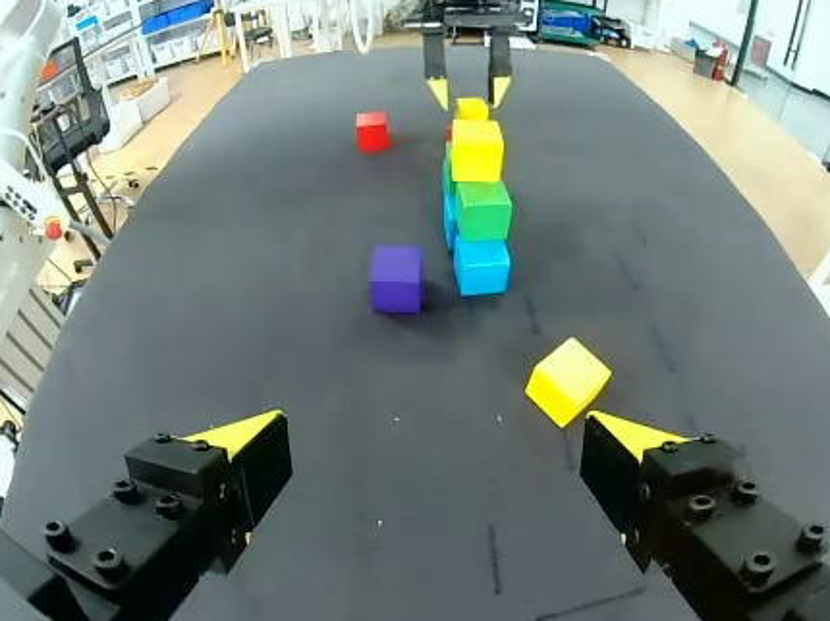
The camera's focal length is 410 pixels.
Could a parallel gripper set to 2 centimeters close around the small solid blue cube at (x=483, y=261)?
No

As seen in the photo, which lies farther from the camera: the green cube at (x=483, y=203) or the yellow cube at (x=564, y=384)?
The green cube

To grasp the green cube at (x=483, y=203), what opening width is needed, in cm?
3.3 centimeters

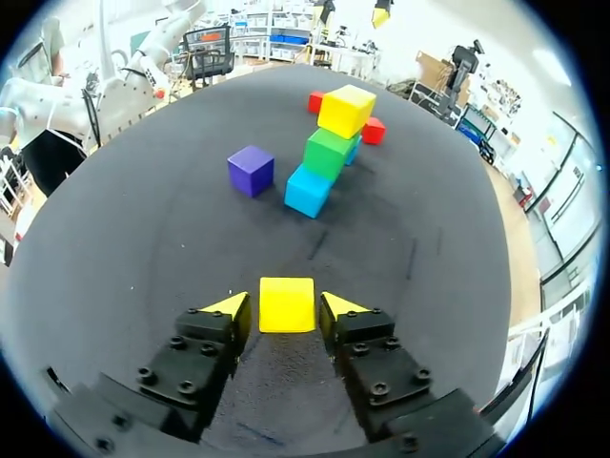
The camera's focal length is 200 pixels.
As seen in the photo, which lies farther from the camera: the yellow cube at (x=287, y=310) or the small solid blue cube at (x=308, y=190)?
The small solid blue cube

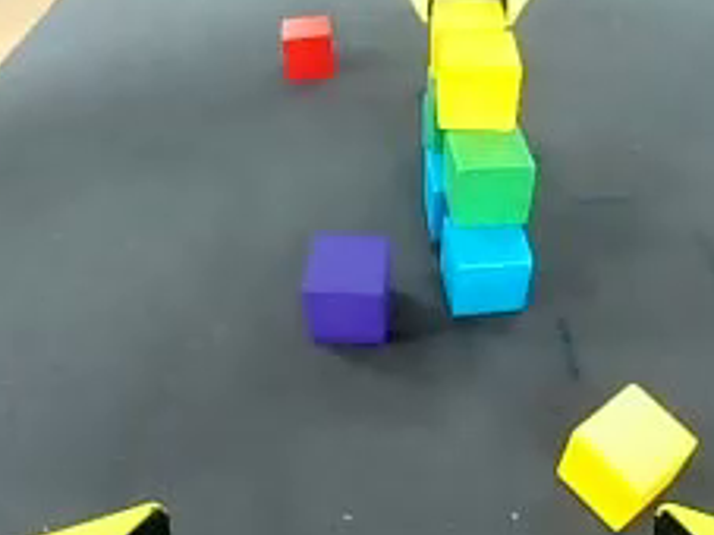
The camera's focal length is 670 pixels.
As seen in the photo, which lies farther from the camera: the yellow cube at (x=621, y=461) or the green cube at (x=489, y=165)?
The green cube

